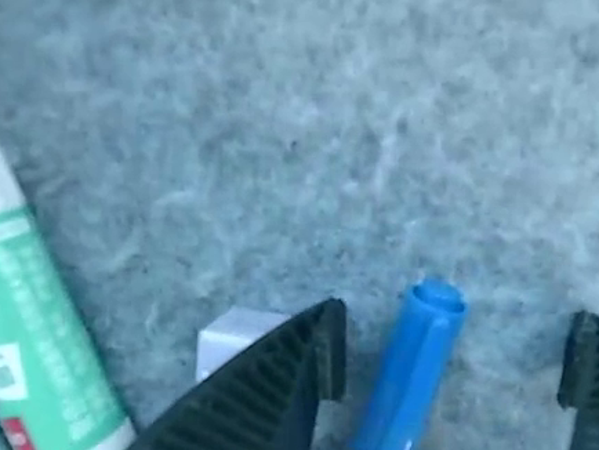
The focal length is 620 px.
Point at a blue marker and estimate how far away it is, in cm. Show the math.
Pixel: (402, 410)
Edges: (367, 400), (426, 422)
Span in the image = sqrt((426 - 367)**2 + (422 - 400)**2) = 63 px
True span ~ 1.2 cm
Distance = focal length * true span / span in the image = 620 * 1.2 / 63 = 11.8 cm
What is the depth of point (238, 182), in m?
0.120
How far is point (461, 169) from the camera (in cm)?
11.4
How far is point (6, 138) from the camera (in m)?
0.124
